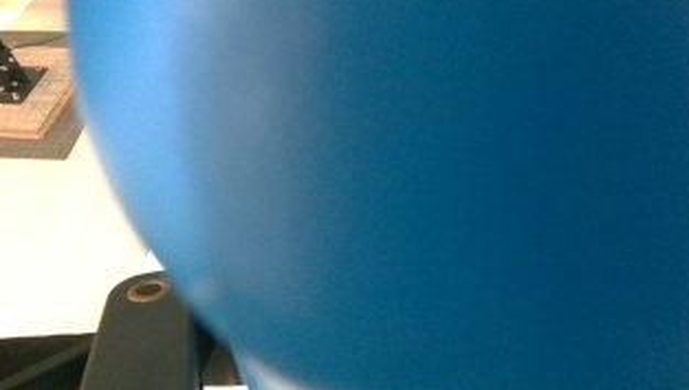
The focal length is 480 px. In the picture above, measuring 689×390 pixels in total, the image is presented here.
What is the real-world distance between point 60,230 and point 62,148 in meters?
0.304

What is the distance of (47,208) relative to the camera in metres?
1.229

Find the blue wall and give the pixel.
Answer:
(450, 168)

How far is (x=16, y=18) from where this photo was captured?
1.780m

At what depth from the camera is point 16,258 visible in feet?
3.729

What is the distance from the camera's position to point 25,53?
1635mm

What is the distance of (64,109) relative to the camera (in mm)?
1472

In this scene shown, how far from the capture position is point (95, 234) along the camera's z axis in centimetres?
117.0

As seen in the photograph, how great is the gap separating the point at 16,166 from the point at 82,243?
15.10 inches

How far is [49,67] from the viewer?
1584 mm

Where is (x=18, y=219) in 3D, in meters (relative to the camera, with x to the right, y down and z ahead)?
(-0.828, 0.061, 1.208)

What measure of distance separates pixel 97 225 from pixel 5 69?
0.673 metres

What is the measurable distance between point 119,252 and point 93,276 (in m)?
0.077

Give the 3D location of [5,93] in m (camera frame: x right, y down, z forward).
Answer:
(-1.076, -0.322, 1.494)

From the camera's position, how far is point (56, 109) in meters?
1.454
